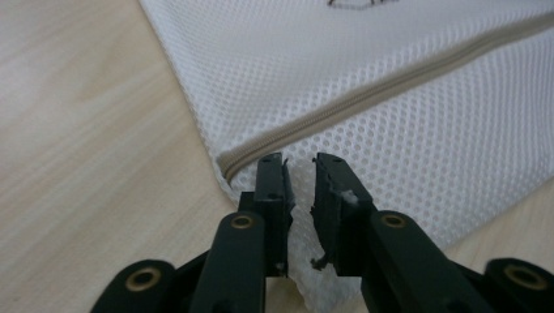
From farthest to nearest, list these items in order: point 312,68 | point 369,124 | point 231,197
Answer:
1. point 312,68
2. point 369,124
3. point 231,197

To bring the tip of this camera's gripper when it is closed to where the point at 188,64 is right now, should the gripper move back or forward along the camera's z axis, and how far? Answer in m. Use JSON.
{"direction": "forward", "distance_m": 0.038}

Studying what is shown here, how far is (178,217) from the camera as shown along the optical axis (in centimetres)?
11.8

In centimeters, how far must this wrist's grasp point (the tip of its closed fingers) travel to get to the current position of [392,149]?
4.2

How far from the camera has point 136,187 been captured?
12.3 centimetres

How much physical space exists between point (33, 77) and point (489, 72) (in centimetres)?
24.9

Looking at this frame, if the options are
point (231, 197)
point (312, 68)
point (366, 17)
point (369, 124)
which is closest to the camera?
point (231, 197)

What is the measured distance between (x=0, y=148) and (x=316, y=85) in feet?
0.480

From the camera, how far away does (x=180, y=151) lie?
0.132 m

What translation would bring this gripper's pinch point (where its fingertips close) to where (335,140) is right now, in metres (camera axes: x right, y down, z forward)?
(0.015, -0.015, 0.009)

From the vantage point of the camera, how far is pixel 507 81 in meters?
0.161

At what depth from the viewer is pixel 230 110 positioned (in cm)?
13.2

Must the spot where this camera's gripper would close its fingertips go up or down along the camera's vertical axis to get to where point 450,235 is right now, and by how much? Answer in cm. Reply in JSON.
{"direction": "down", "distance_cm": 2.2}

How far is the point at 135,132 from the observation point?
0.445 ft

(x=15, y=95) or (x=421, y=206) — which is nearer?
(x=421, y=206)

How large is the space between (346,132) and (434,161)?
0.039 m

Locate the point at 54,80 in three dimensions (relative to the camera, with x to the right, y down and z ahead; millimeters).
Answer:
(-116, -40, 146)

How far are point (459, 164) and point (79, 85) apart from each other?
19.4 centimetres

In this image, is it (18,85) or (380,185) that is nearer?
(380,185)

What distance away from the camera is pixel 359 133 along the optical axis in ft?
0.412

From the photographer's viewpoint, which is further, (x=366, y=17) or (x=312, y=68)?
(x=366, y=17)

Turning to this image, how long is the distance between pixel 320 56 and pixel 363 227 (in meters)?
0.117

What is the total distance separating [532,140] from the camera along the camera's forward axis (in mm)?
141

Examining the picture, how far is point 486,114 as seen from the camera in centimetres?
15.0

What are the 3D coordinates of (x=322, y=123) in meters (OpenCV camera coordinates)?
(0.020, -0.015, 0.125)

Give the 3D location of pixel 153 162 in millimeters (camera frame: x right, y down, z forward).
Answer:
(-56, 3, 129)

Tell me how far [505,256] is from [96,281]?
0.500 feet
